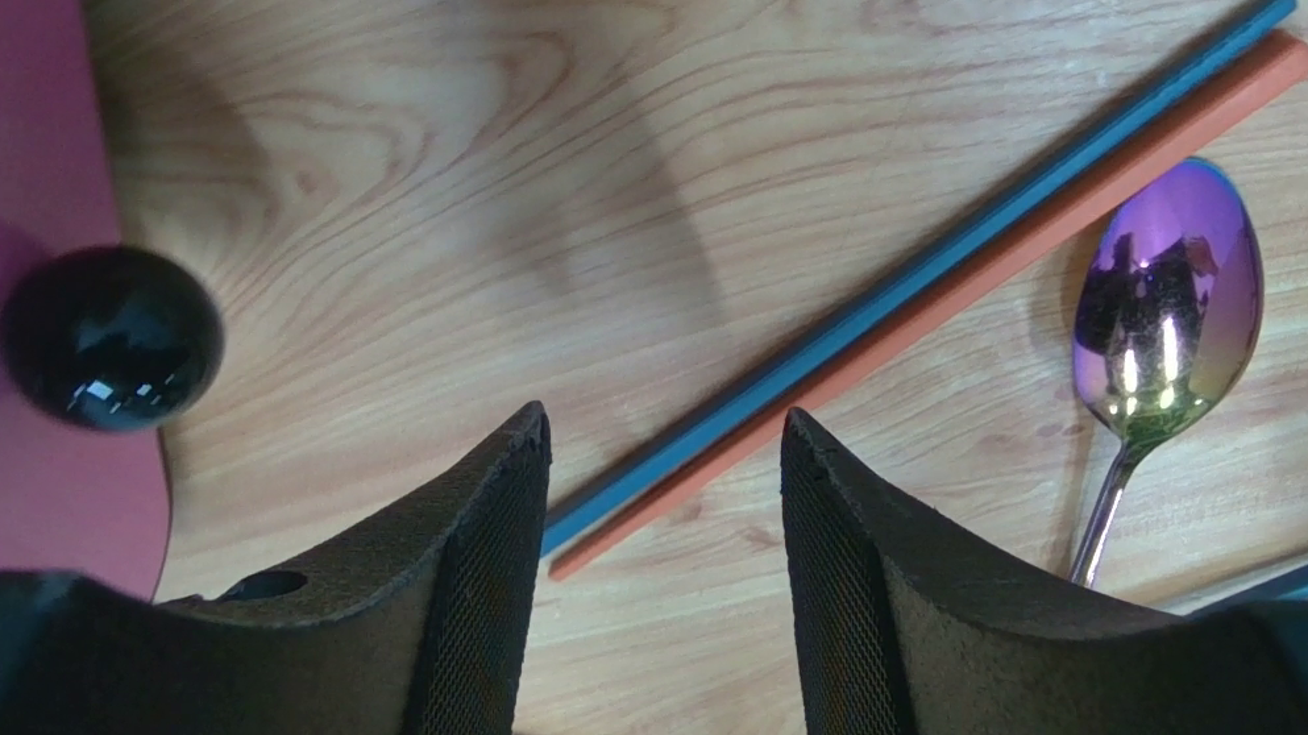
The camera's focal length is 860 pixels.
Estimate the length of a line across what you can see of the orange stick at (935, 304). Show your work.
Physical span: about 18.9 cm
Endpoints: (550, 576), (1305, 43)
Span in the image = sqrt((1305 - 550)^2 + (576 - 43)^2) = 924 px
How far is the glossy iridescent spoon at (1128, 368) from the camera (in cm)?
16.3
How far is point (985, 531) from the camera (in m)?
0.207
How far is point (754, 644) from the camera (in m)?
0.236
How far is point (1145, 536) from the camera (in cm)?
20.7
